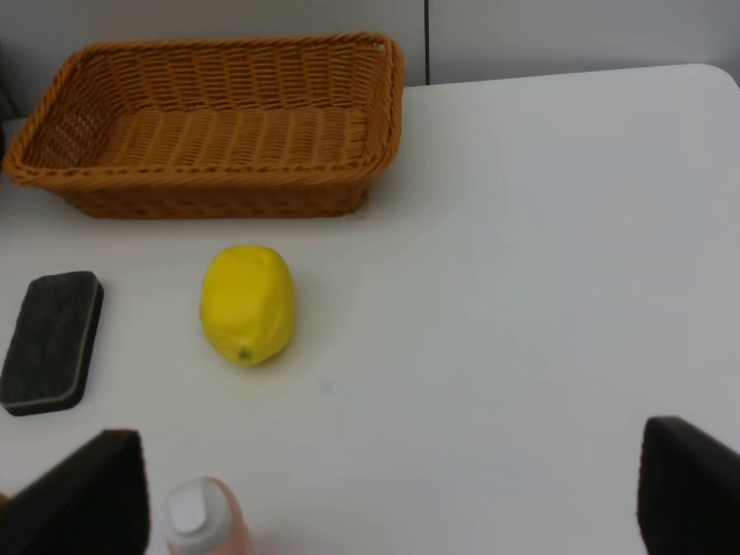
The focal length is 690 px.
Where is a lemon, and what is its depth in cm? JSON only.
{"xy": [248, 302], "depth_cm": 42.3}
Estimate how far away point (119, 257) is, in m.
0.525
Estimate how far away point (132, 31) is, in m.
0.647
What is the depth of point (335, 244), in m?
0.518
